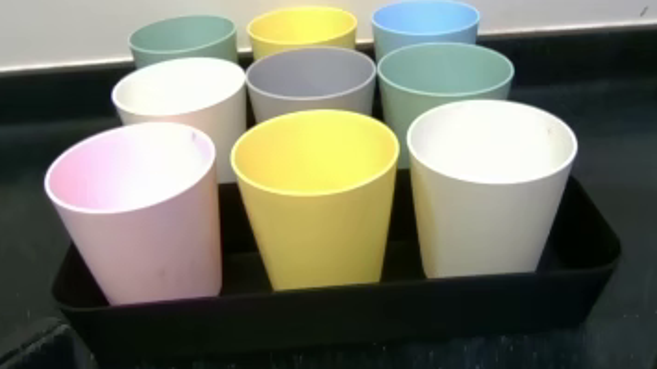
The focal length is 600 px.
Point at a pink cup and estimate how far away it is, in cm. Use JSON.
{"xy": [136, 210], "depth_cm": 23.7}
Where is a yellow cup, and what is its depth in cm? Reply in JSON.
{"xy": [313, 195], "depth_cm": 23.7}
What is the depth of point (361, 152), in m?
0.291
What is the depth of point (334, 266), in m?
0.265
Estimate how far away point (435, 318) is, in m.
0.271
